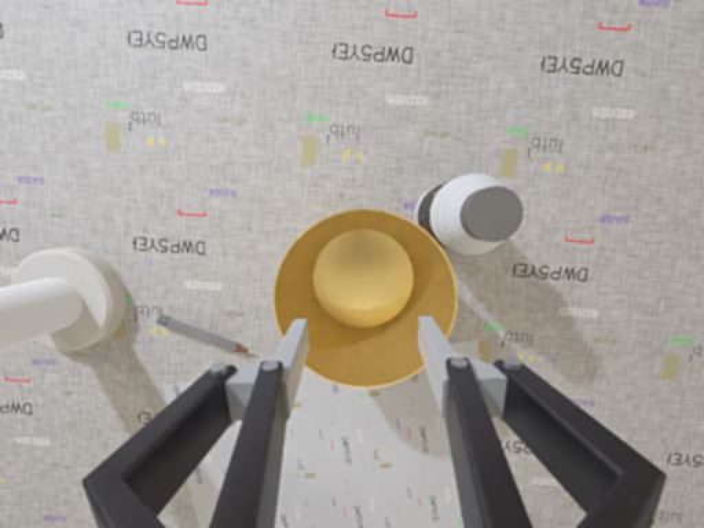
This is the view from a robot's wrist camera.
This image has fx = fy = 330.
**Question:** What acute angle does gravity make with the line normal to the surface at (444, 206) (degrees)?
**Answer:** 60 degrees

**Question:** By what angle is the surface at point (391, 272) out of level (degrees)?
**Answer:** 0 degrees

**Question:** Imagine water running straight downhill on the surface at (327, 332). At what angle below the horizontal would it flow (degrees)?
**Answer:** 79 degrees

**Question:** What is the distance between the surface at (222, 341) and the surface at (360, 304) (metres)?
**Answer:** 0.128m

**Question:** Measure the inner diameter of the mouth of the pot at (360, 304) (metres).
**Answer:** 0.116m

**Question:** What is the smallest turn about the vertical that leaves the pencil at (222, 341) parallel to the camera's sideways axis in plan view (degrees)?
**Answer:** 21 degrees

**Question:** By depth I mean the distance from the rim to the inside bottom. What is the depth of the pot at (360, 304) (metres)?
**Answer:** 0.079m

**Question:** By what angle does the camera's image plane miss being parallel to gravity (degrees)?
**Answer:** 82 degrees

